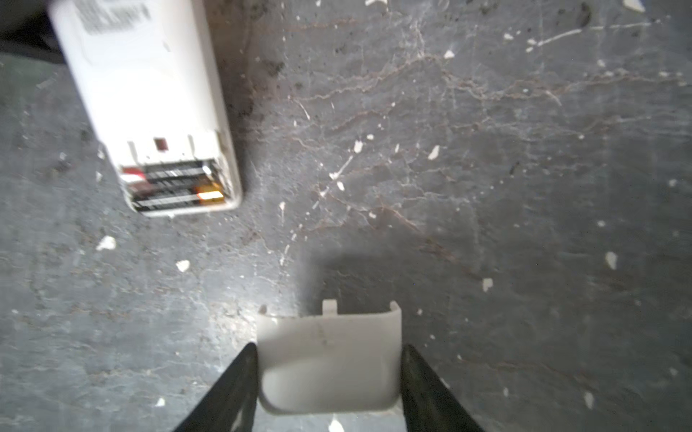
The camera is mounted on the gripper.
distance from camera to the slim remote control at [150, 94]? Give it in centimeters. ~9.7 centimeters
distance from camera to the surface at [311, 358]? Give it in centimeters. ~8.6 centimeters
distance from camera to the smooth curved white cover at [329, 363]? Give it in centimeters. ~8.6 centimeters
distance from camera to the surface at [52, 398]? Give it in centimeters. ~14.6 centimeters
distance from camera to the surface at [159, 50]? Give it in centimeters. ~9.2 centimeters
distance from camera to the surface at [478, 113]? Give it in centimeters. ~11.4 centimeters
